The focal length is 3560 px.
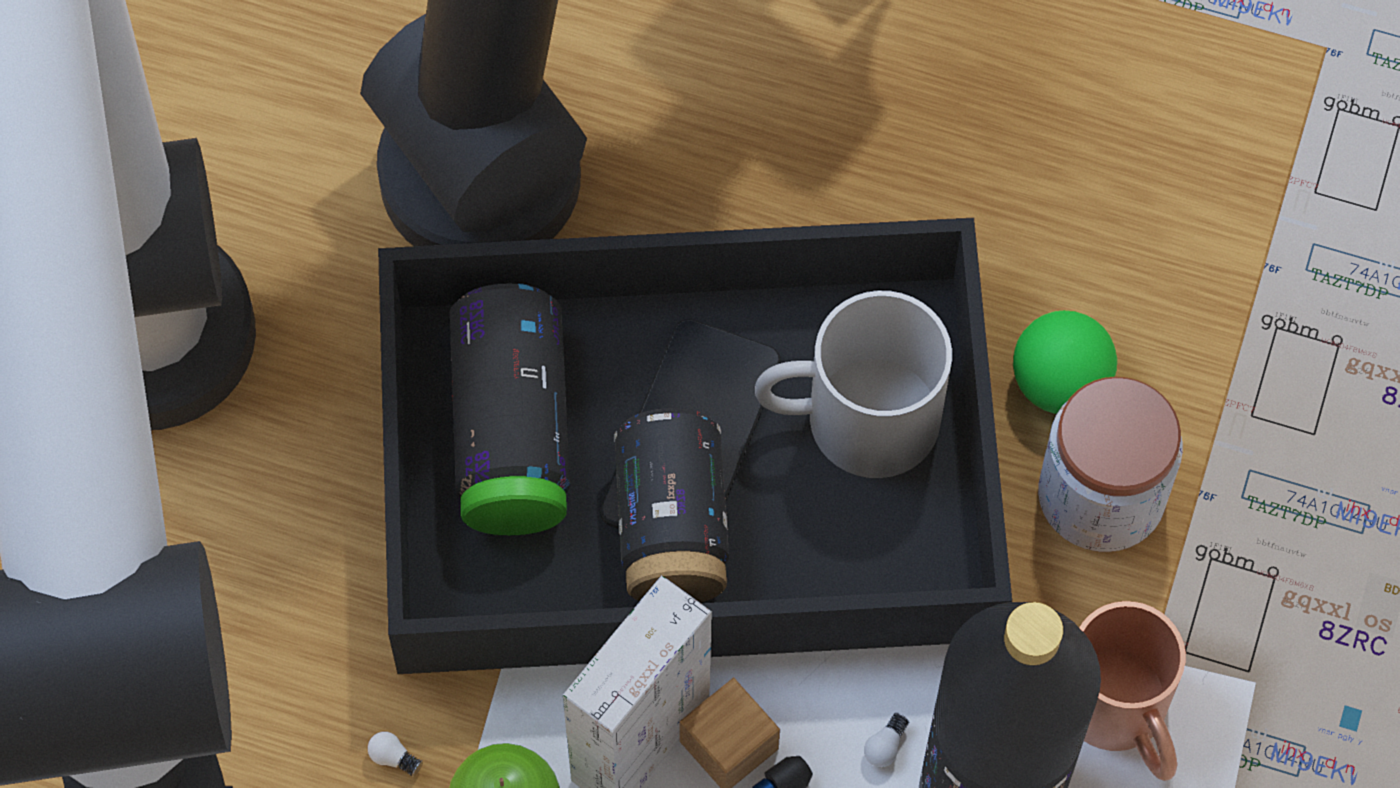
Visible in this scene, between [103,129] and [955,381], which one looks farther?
[955,381]

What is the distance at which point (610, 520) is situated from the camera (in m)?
2.256

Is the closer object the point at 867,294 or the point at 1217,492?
the point at 867,294

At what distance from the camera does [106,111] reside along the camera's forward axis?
6.586 feet

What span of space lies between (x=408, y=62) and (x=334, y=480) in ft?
0.891

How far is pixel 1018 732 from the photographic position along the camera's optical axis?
1.957m

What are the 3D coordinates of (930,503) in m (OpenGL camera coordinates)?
(0.147, -0.070, -2.270)

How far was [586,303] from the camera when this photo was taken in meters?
2.324

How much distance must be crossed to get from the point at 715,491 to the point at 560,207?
238 mm

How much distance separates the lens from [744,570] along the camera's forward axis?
2251 mm

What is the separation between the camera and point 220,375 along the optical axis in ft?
7.456

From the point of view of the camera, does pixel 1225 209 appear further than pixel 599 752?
Yes

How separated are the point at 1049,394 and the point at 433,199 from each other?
1.379ft

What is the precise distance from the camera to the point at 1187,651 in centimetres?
298.3

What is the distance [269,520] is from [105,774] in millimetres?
532

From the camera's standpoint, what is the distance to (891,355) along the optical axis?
2295mm

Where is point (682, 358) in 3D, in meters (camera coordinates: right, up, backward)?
(-0.011, 0.023, -2.300)

